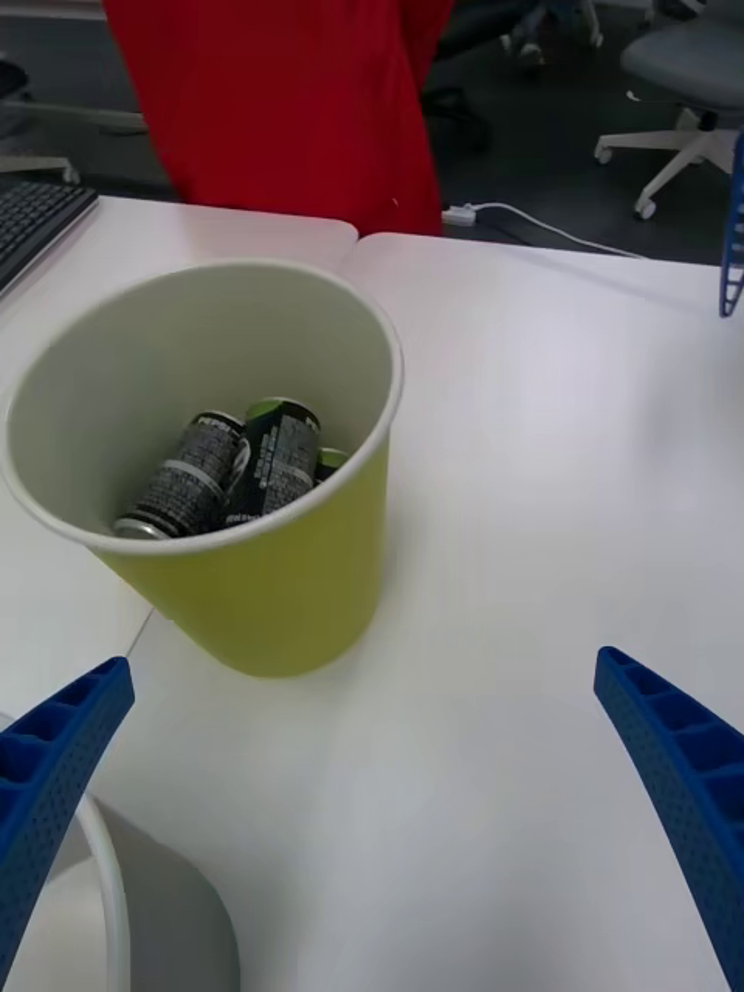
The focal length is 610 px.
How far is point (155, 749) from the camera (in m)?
0.429
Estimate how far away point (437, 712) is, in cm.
42.7
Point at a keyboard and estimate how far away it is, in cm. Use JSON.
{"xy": [33, 219], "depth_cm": 85.6}
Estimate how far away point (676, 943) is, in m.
0.342
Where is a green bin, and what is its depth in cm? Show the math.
Location: (270, 597)
Edges: (130, 583), (354, 294)
Apparent size = sqrt((354 - 130)^2 + (583 - 294)^2) = 366 px
True size ≈ 19.9 cm
Depth = focal length * true size / apparent size = 610 * 19.9 / 366 = 33.2 cm
